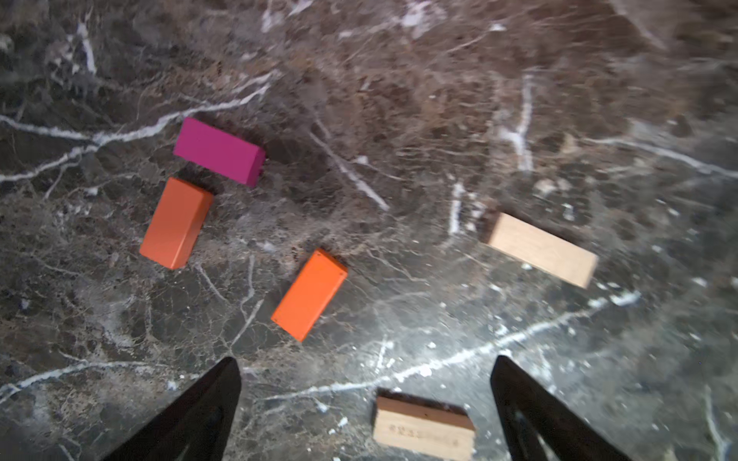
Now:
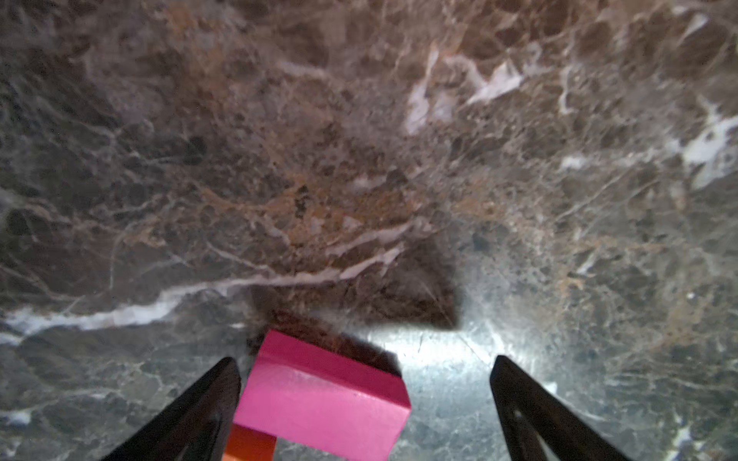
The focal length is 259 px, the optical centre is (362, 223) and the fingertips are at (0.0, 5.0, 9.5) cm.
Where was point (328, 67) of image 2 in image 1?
[227, 9]
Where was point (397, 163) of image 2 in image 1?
[261, 45]
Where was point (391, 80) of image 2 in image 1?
[254, 10]
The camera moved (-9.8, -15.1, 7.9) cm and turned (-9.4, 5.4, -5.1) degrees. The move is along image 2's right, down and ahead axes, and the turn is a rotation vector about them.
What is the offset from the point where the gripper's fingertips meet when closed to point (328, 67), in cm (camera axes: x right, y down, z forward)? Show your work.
Match in image 1: (227, 9)
Lens distortion: small, but non-square pixels can throw off triangulation
Estimated depth ≈ 8.8 cm
Right of the camera ≈ -1.1 cm
Down from the camera ≈ -5.0 cm
From the fingertips = (right, down, depth) - fingertips = (-1.1, -5.0, 8.8) - (0.0, 5.0, 9.5) = (-1.1, -10.0, -0.7) cm
If I closed now, would that point be between the fingertips? no
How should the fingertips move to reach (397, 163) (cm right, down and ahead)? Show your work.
Match in image 1: (261, 45)
Lens distortion: small, but non-square pixels can throw off triangulation
Estimated depth ≈ 9.5 cm
Right of the camera = (x - centre x) × depth / focal length = (397 - 362) × 9.5 / 259 = 1.3 cm
Down from the camera = (y - centre y) × depth / focal length = (163 - 223) × 9.5 / 259 = -2.2 cm
From the fingertips = (right, down, depth) - fingertips = (1.3, -2.2, 9.5) - (0.0, 5.0, 9.5) = (1.3, -7.2, 0.0) cm
If I closed now, would that point be between the fingertips? no
